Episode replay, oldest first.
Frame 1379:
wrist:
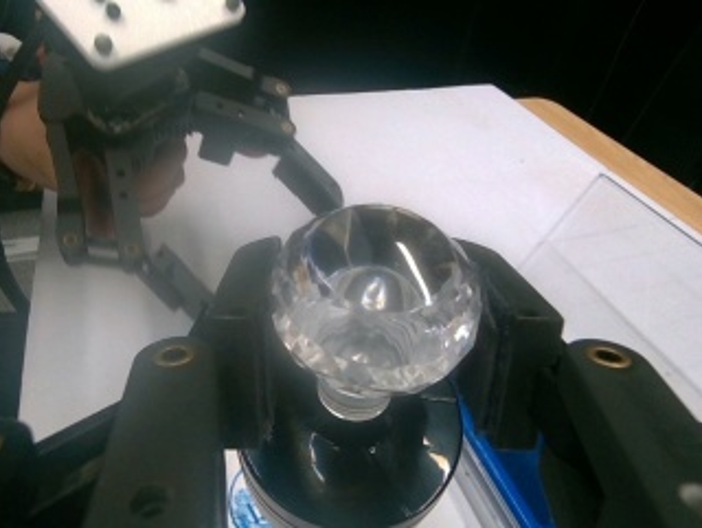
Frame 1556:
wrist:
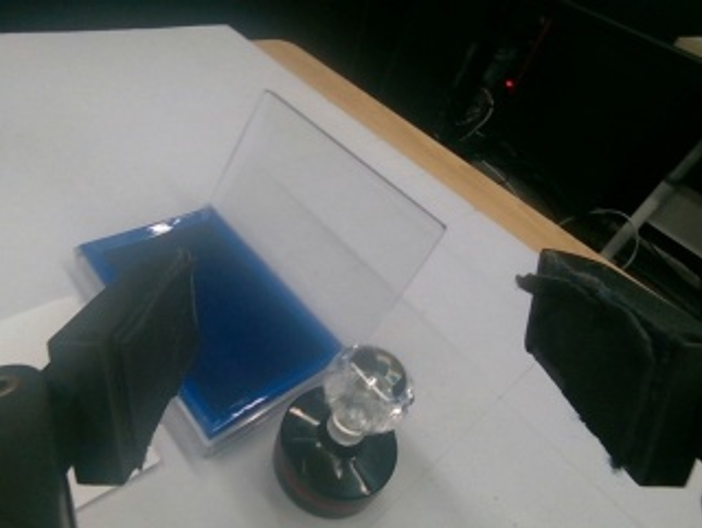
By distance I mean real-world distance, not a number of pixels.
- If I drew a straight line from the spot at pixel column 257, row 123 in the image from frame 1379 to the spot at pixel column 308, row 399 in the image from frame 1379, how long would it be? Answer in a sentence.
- A straight line from the spot at pixel column 257, row 123 in the image from frame 1379 to the spot at pixel column 308, row 399 in the image from frame 1379 would be 16.4cm long.
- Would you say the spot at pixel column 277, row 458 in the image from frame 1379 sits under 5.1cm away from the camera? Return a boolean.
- False
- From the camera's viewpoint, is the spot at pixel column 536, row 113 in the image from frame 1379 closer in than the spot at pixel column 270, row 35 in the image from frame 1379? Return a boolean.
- True
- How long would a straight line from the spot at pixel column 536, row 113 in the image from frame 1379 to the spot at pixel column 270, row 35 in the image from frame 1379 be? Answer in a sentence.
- The direct distance between the spot at pixel column 536, row 113 in the image from frame 1379 and the spot at pixel column 270, row 35 in the image from frame 1379 works out to 76.9cm.
